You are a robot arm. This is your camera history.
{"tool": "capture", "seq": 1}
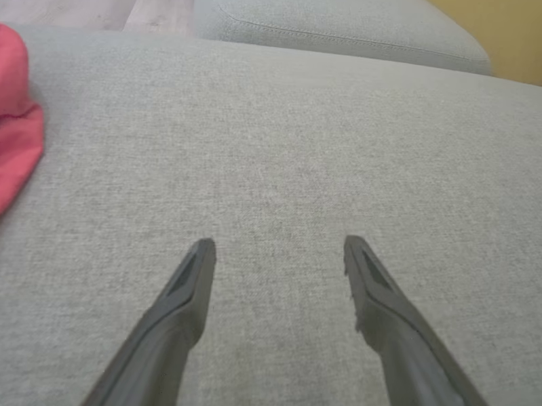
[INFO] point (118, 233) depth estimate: 14.0 cm
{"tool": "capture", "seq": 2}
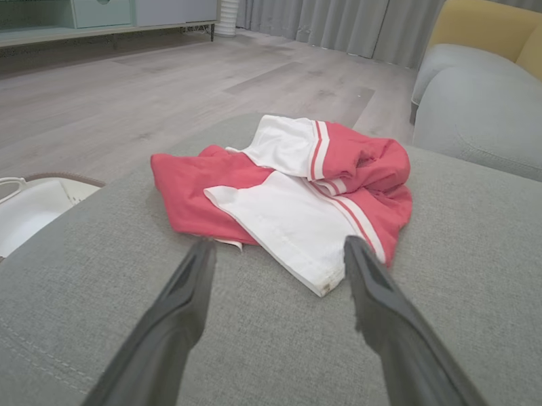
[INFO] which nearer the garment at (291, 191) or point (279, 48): the garment at (291, 191)
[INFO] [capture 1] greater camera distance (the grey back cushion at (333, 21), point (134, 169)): the grey back cushion at (333, 21)
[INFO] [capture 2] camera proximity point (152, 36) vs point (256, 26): point (152, 36)
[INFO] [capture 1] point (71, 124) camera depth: 18.4 cm
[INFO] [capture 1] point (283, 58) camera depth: 30.7 cm
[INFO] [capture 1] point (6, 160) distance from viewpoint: 15.3 cm
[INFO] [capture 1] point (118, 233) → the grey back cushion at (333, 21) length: 54.8 cm
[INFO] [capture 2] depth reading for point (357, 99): 208.4 cm
